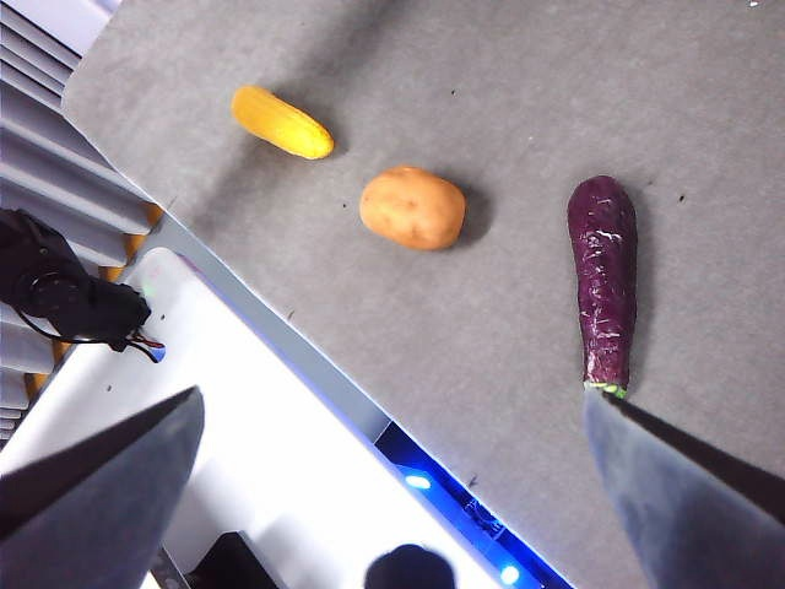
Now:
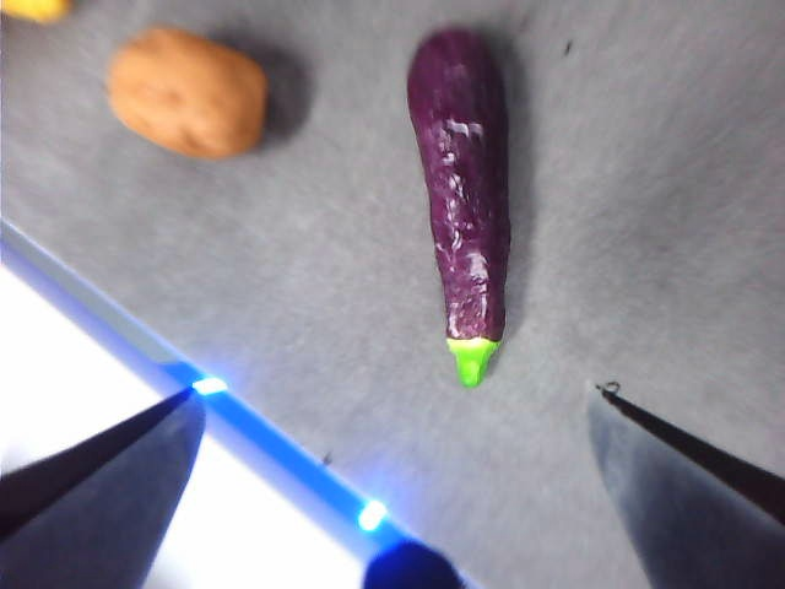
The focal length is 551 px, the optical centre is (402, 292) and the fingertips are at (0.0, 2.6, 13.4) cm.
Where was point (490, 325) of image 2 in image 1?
[618, 375]
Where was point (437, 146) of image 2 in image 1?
[588, 246]
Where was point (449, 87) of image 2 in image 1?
[600, 210]
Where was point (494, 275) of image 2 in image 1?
[624, 338]
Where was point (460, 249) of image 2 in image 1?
[600, 315]
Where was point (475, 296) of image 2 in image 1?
[609, 351]
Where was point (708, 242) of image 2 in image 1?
out of view
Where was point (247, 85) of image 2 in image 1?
[457, 202]
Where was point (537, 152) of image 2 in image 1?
[657, 263]
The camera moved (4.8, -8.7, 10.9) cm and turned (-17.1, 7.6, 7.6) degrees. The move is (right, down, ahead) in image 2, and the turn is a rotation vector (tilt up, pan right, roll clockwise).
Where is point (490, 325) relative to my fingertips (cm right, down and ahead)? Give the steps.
In image 1: (618, 375)
Lens distortion: small
With the camera's turn undone = (618, 375) rotated by (17.1, -7.6, -7.6) degrees = (536, 186)
Disparity in y = 186 - 325 = -139 px
Pixels from centre = 186 - 292 = -106 px
Depth = (focal length * move down - pixels from centre * move ahead) / disparity = (551 * (-8.7) - (-106) * 10.9) / (-139) = (-4793.7 - (-1155.4)) / (-139) = -3638.3 / (-139) = 26.2 cm
Right of the camera = (x - centre x) * depth / focal length = (490 - 402) * 26.2 / 551 = 4.2 cm
Down from the camera = (y - centre y) * depth / focal length = (325 - 292) * 26.2 / 551 = 1.6 cm
Offset = (right, down, depth) - fingertips = (4.2, 1.6, 26.2) - (0.0, 2.6, 13.4) = (4.2, -1.0, 12.8) cm
Would closing now pinch that exact spot? no
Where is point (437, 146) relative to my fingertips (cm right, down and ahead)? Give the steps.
In image 1: (588, 246)
Lens distortion: small
With the camera's turn undone = (588, 246) rotated by (17.1, -7.6, -7.6) degrees = (501, 55)
Disparity in y = 55 - 146 = -91 px
Pixels from centre = 55 - 292 = -237 px
Depth = (focal length * move down - pixels from centre * move ahead) / disparity = (551 * (-8.7) - (-237) * 10.9) / (-91) = (-4793.7 - (-2583.3)) / (-91) = -2210.4 / (-91) = 24.3 cm
Right of the camera = (x - centre x) * depth / focal length = (437 - 402) * 24.3 / 551 = 1.5 cm
Down from the camera = (y - centre y) * depth / focal length = (146 - 292) * 24.3 / 551 = -6.4 cm
Offset = (right, down, depth) - fingertips = (1.5, -6.4, 24.3) - (0.0, 2.6, 13.4) = (1.5, -9.0, 10.9) cm
Would closing now pinch that exact spot? no
